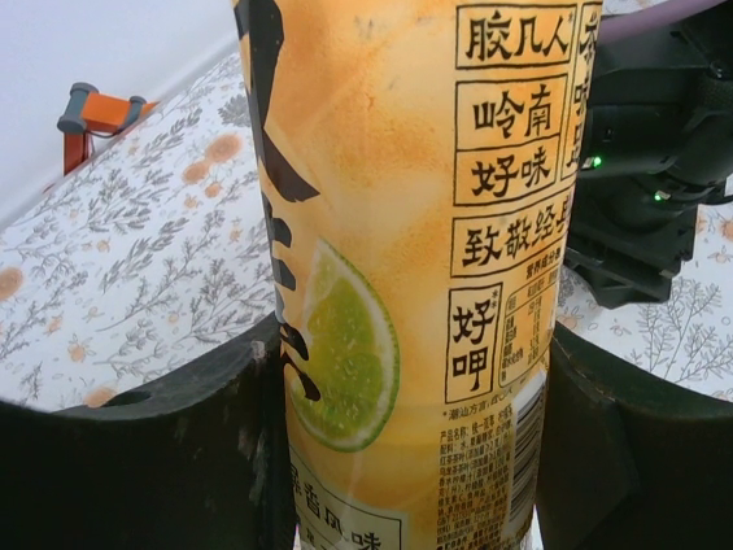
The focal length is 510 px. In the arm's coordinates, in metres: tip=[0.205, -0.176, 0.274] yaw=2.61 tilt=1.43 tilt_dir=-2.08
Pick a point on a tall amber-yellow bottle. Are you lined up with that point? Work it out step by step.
Tall amber-yellow bottle: pixel (417, 57)
Spot straight below the gripper: (414, 303)
Offset right in the picture ≈ 0.017 m
Offset up in the picture ≈ -0.013 m (as if seen from straight overhead; perspective puts the point's pixel above the landing spot)
Picture right, in the arm's axes = (cos(yaw), sin(yaw)) = (cos(2.61), sin(2.61)) = (-0.862, 0.507)
Picture up, in the arm's axes = (-sin(yaw), cos(yaw)) = (-0.507, -0.862)
Move = offset right × picture right + offset up × picture up = 0.017 × (-0.862, 0.507) + (-0.013) × (-0.507, -0.862) = (-0.008, 0.020) m
New position = tip + move = (0.205, -0.176) + (-0.008, 0.020) = (0.197, -0.156) m
Distance to move = √((-0.008)² + 0.020²) = 0.022 m
Lined up (within 0.02 m)? 0.022 ≥ 0.02, so no
